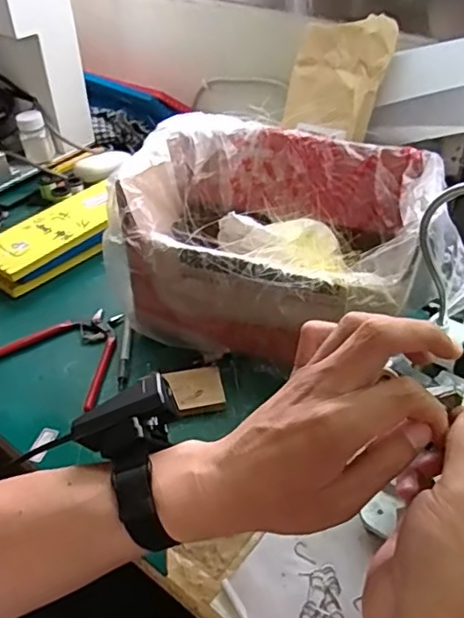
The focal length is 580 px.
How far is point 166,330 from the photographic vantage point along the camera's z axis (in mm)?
579

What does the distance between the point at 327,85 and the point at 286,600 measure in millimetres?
610

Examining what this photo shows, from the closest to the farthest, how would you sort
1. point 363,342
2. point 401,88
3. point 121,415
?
point 363,342 < point 121,415 < point 401,88

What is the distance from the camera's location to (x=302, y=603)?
0.393m

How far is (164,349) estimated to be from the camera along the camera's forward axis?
58.3 cm

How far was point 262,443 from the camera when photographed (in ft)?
1.116

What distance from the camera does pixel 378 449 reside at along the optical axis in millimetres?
323

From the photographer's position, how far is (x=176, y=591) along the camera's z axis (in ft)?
1.331

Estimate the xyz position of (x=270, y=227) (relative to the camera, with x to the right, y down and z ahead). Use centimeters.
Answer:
(4.0, -8.2, 59.8)

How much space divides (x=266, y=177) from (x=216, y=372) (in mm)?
212

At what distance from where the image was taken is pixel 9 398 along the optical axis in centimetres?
53.9

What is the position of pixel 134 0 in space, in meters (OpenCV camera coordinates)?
(-0.161, -0.508, 0.980)

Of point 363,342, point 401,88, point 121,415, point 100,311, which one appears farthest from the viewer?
point 401,88

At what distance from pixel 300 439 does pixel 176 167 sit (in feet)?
1.207

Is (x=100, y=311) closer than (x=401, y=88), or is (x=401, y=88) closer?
(x=100, y=311)

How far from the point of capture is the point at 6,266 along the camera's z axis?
2.125ft

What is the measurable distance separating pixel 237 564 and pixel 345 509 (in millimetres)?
135

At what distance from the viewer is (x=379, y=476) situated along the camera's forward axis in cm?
31.9

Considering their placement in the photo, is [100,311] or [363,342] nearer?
[363,342]

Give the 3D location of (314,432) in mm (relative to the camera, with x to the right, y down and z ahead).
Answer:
(46, 69, 315)

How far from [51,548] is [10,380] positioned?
243 millimetres

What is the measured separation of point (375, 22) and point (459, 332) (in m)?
0.423
